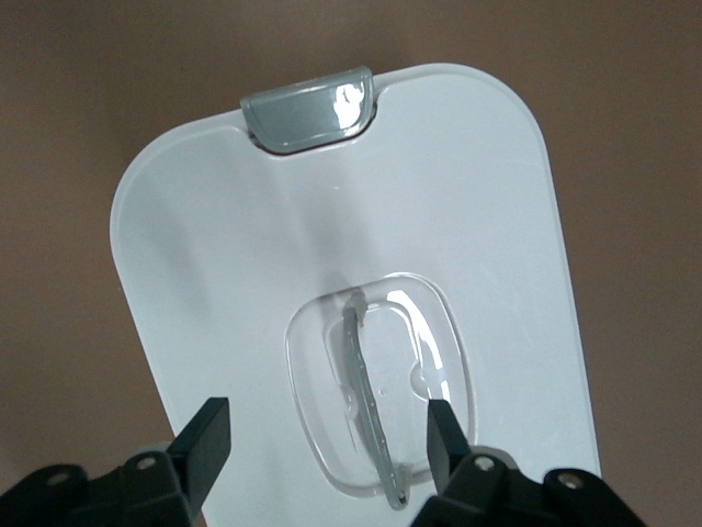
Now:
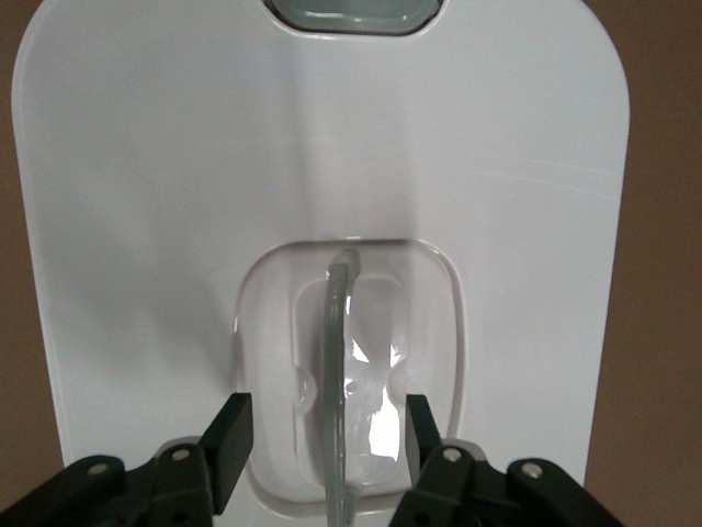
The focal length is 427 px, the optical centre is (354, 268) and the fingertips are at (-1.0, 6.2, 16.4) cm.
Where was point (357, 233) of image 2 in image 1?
[359, 280]
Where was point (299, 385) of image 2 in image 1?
[345, 398]
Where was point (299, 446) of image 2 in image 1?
[356, 443]
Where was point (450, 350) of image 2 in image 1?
[452, 348]
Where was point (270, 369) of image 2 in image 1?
[321, 391]
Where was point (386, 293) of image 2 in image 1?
[392, 316]
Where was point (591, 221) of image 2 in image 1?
[535, 232]
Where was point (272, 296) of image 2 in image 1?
[310, 338]
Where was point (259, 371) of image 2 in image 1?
[314, 394]
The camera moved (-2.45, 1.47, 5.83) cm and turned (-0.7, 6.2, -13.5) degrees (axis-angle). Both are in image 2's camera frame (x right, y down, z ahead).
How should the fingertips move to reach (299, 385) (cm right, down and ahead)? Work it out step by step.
Match in image 1: (345, 398)
Lens distortion: small
Without the rotation = (345, 398) rotated by (0.7, -6.2, 13.5) degrees = (269, 383)
Shift in x = 269 - 299 = -30 px
Pixels from centre = 269 - 354 = -85 px
Depth = (focal length * move right - pixels from centre * move ahead) / shift = (427 * (-2.45) - (-85) * 5.83) / (-30) = (-1046.15 - (-495.55)) / (-30) = -550.6 / (-30) = 18.4 cm
Right of the camera = (x - centre x) * depth / focal length = (299 - 354) * 18.4 / 427 = -2.4 cm
Down from the camera = (y - centre y) * depth / focal length = (385 - 268) * 18.4 / 427 = 5.0 cm
Offset = (right, down, depth) - fingertips = (-2.4, 5.0, 18.4) - (-1.0, 6.2, 16.4) = (-1.4, -1.2, 2.0) cm
Between the fingers? no
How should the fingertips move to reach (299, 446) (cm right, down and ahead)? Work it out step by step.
Match in image 1: (356, 443)
Lens distortion: small
Without the rotation = (356, 443) rotated by (0.7, -6.2, 13.5) degrees = (269, 429)
Shift in x = 269 - 299 = -30 px
Pixels from centre = 269 - 354 = -85 px
Depth = (focal length * move right - pixels from centre * move ahead) / shift = (427 * (-2.45) - (-85) * 5.83) / (-30) = (-1046.15 - (-495.55)) / (-30) = -550.6 / (-30) = 18.4 cm
Right of the camera = (x - centre x) * depth / focal length = (299 - 354) * 18.4 / 427 = -2.4 cm
Down from the camera = (y - centre y) * depth / focal length = (446 - 268) * 18.4 / 427 = 7.7 cm
Offset = (right, down, depth) - fingertips = (-2.4, 7.7, 18.4) - (-1.0, 6.2, 16.4) = (-1.4, 1.5, 2.0) cm
Between the fingers? no
